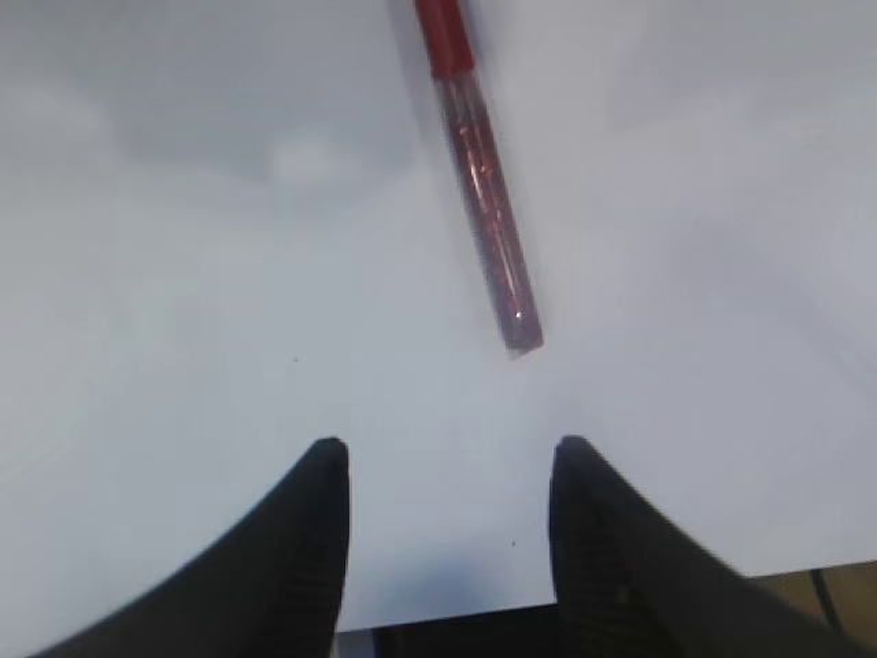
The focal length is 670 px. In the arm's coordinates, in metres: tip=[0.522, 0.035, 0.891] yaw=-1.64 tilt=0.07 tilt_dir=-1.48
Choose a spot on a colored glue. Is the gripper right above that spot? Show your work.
Colored glue: pixel (480, 192)
Where the gripper would land: (422, 273)
Gap right in the image ≈ 0.019 m
Gap up in the image ≈ 0.030 m
Image right, in the arm's axes = (cos(yaw), sin(yaw)) = (cos(-1.64), sin(-1.64)) = (-0.069, -0.998)
Image up, in the arm's axes = (-sin(yaw), cos(yaw)) = (0.998, -0.069)
Move = gap right · image right + gap up · image up = 0.019 · (-0.069, -0.998) + 0.030 · (0.998, -0.069) = (0.029, -0.021) m
Goal = tip + move = (0.522, 0.035) + (0.029, -0.021) = (0.551, 0.014) m
Distance to move = √(0.029² + (-0.021)²) = 0.036 m
Lined up (within 0.02 m)? 0.036 ≥ 0.02, so no
